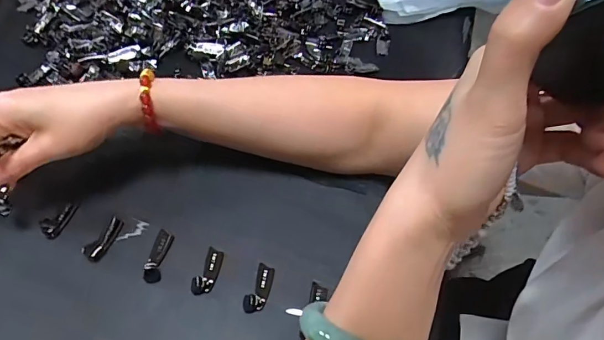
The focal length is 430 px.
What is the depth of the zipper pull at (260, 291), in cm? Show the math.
Opposite edges: (269, 266), (248, 313)
Actual size ≈ 3.8 cm
Apparent size = √((269 - 248)² + (313 - 266)²) = 51 px
Depth = focal length · actual size / apparent size = 430 · 3.8 / 51 = 32.0 cm
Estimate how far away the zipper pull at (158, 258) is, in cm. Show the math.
Opposite edges: (166, 230), (149, 283)
Actual size ≈ 4.2 cm
Apparent size = √((166 - 149)² + (283 - 230)²) = 56 px
Depth = focal length · actual size / apparent size = 430 · 4.2 / 56 = 32.2 cm
